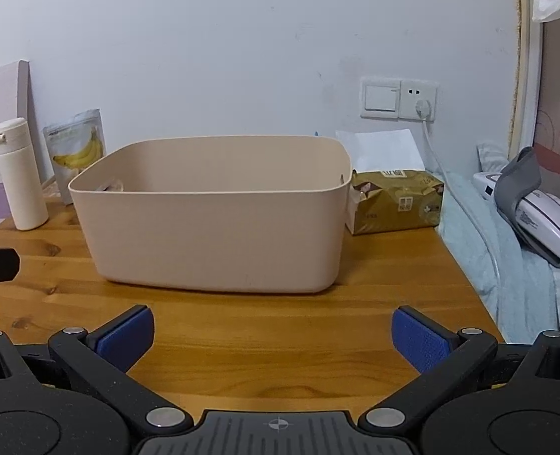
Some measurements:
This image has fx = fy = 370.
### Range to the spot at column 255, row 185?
roughly 51.7 centimetres

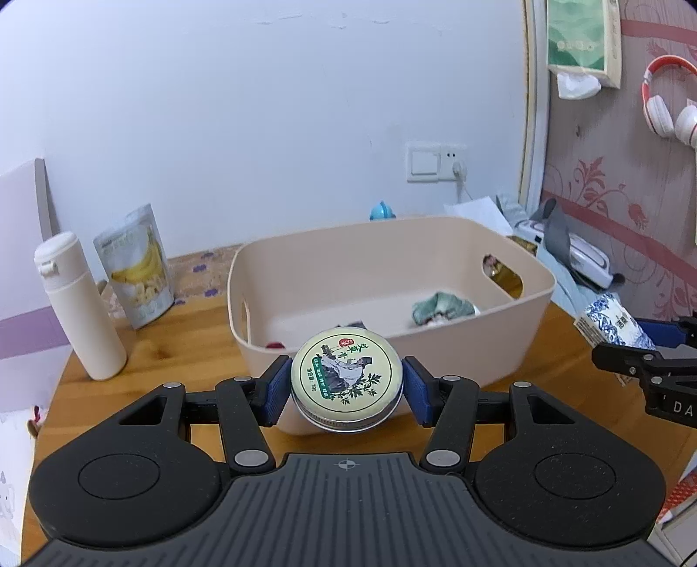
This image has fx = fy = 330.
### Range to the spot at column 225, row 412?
roughly 8.0 centimetres

